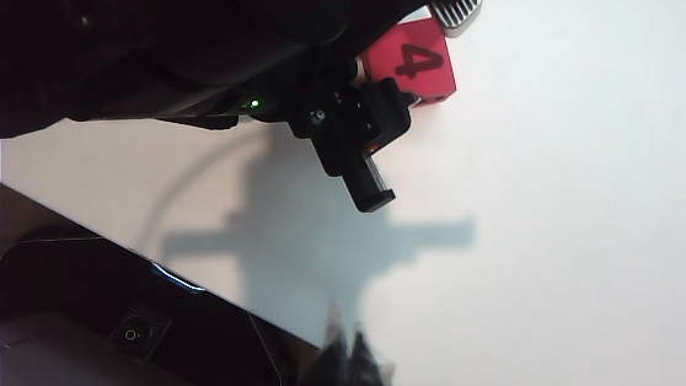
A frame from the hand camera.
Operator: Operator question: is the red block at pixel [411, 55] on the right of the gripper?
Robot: yes
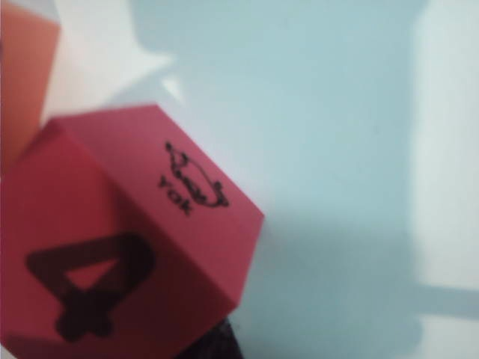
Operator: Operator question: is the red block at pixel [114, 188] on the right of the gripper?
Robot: no
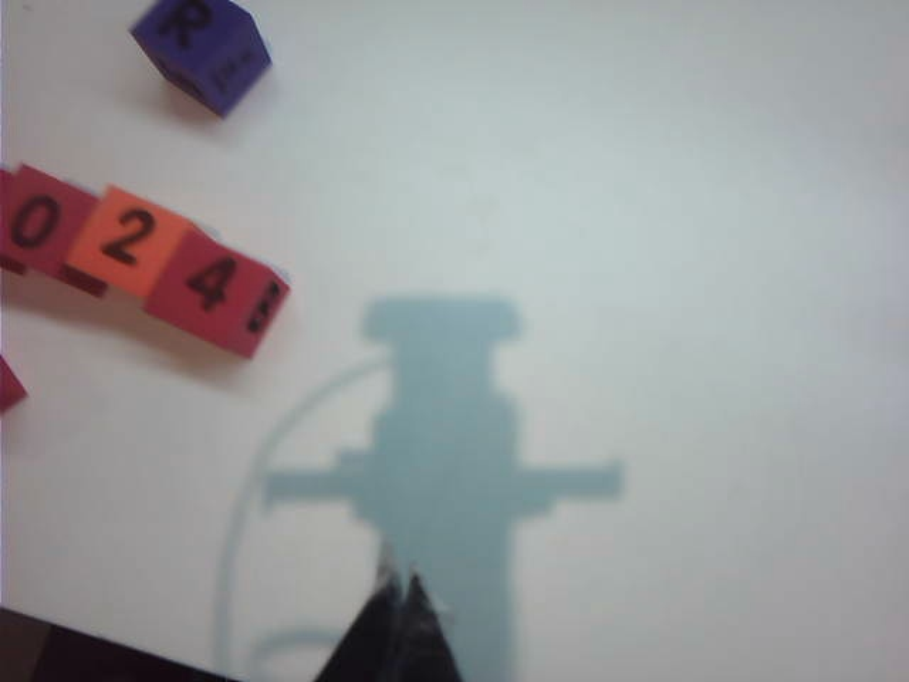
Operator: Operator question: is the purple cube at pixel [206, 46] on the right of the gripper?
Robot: no
